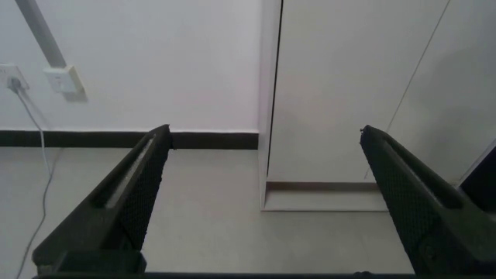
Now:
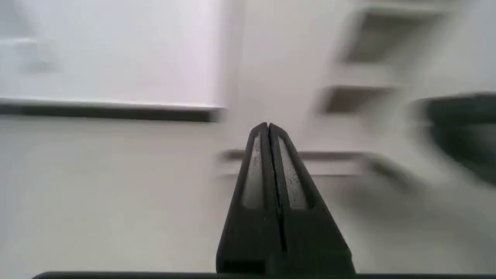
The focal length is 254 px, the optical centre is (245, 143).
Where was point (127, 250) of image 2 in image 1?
out of view
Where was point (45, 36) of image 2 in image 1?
[76, 63]
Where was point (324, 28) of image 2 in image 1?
[403, 11]
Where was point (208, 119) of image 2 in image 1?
[247, 145]
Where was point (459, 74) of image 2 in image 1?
out of view
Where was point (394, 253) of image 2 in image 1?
out of view
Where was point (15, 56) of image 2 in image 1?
[49, 86]
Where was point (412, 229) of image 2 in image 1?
out of view
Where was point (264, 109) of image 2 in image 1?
[319, 127]
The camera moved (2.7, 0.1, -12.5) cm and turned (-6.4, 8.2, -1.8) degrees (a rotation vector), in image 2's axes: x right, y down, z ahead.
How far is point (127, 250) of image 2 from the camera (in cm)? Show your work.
In image 1: out of view, so can't triangulate
Depth by eye: about 63.0 cm
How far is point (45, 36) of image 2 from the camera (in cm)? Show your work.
In image 1: (76, 63)
Lens distortion: small
Without the rotation = (76, 63) rotated by (6.4, -8.2, 1.8) degrees = (11, 12)
Disparity in x = 11 - 45 = -34 px
Pixels from centre = 11 - 245 = -234 px
Depth = (focal length * move right - pixels from centre * move ahead) / disparity = (254 * 2.7 - (-234) * (-12.5)) / (-34) = (685.8 - 2925) / (-34) = -2239.2 / (-34) = 65.9 cm
